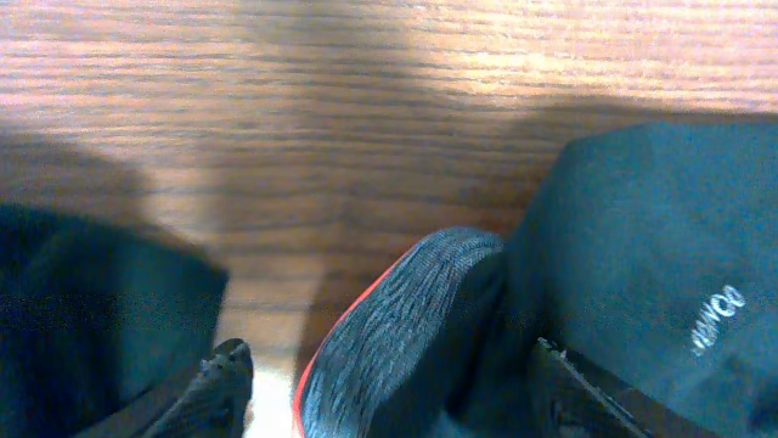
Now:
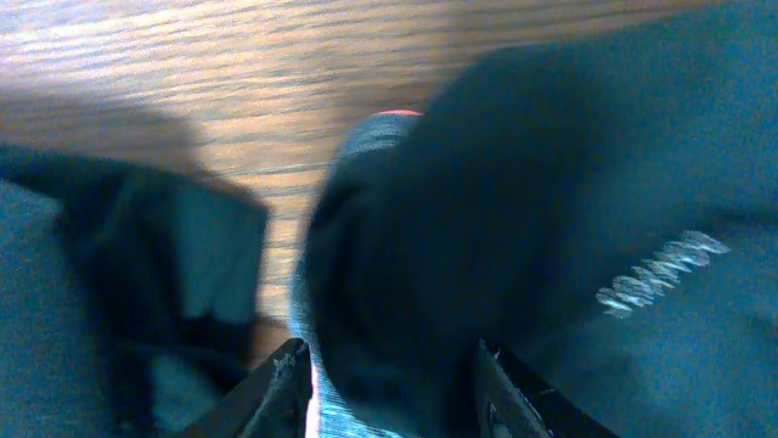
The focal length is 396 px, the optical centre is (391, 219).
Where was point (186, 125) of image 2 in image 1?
[128, 171]
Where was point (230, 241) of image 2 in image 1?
[183, 304]
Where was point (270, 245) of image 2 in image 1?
[225, 306]
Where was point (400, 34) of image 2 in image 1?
[372, 103]
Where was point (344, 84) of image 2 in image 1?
[315, 144]
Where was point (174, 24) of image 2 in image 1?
[121, 59]
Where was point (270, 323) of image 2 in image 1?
hidden
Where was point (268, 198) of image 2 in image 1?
[225, 256]
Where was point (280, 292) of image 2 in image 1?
hidden
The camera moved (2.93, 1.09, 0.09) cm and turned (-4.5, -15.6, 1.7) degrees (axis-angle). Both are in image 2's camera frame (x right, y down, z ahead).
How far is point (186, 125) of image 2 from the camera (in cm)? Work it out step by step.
Match in image 1: (128, 171)
Lens distortion: small
Corrected for the turn = (128, 171) rotated by (4.5, 15.6, -1.7) degrees = (259, 152)
Disparity in x = 259 - 186 = 73 px
Pixels from centre = 259 - 391 = -132 px
Depth = (focal length * move right - pixels from centre * move ahead) / disparity = (396 * 2.93 - (-132) * 0.09) / 73 = (1160.28 - (-11.88)) / 73 = 1172.16 / 73 = 16.1 cm
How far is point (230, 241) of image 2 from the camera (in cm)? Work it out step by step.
Match in image 1: (183, 304)
Lens distortion: small
Corrected for the turn = (183, 304) rotated by (4.5, 15.6, -1.7) degrees = (310, 269)
Disparity in x = 310 - 230 = 80 px
Pixels from centre = 310 - 391 = -81 px
Depth = (focal length * move right - pixels from centre * move ahead) / disparity = (396 * 2.93 - (-81) * 0.09) / 80 = (1160.28 - (-7.29)) / 80 = 1167.57 / 80 = 14.6 cm
